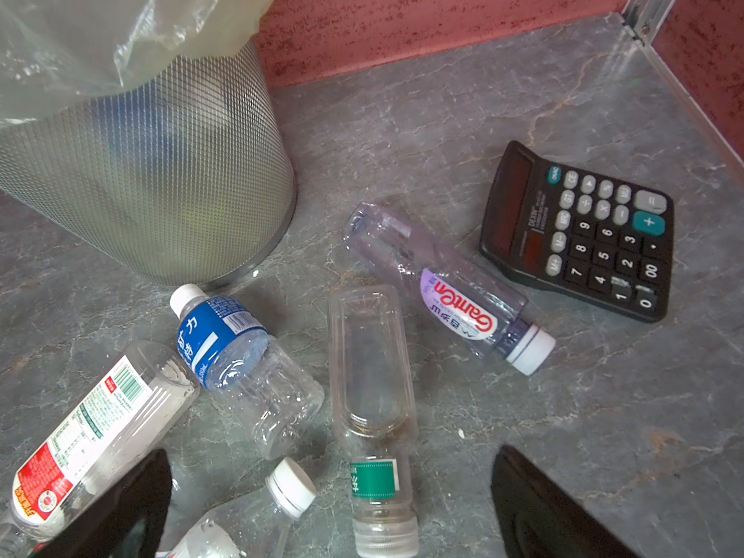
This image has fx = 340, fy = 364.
point-to-point distance the blue-labelled bottle at (257, 385)–the black calculator at (579, 229) = 287 millimeters
the blue-labelled bottle at (257, 385) long side = 163 millimeters
which farther the black calculator or the white cap at (290, 485) = the black calculator
